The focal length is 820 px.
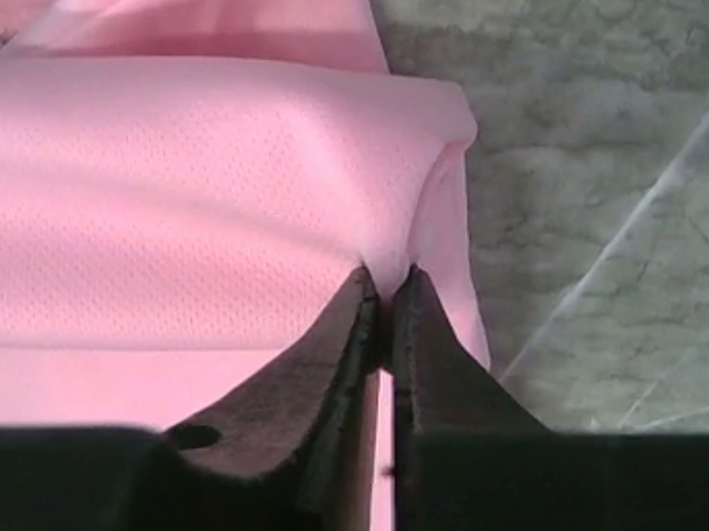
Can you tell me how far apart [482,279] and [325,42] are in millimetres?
72

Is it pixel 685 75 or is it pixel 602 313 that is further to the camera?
pixel 602 313

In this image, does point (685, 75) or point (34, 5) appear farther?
point (34, 5)

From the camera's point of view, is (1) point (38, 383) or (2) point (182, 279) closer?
(2) point (182, 279)

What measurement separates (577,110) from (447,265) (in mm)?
45

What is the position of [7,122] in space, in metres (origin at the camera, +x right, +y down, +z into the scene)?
(-0.067, -0.028, 0.159)

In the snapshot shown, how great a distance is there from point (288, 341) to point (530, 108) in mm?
73

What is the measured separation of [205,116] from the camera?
148 mm

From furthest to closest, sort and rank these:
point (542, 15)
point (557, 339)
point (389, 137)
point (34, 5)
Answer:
point (557, 339)
point (34, 5)
point (542, 15)
point (389, 137)

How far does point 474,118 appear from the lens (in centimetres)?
18.0

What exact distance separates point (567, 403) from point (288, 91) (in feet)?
0.41

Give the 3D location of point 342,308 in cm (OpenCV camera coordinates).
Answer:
(-0.2, 0.6, 12.2)

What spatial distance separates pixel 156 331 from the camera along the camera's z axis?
0.538ft

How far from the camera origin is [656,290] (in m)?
0.20

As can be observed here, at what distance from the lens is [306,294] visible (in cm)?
15.6

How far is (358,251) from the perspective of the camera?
146 millimetres

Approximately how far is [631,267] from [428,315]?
9.4cm

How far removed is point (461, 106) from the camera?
16.8 cm

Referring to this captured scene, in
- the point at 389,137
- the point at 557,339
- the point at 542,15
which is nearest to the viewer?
the point at 389,137

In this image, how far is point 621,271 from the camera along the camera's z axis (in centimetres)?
19.5

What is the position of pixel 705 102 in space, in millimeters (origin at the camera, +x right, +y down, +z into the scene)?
(75, -35, 166)

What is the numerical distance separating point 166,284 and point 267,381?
71mm

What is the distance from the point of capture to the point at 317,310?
0.16 metres
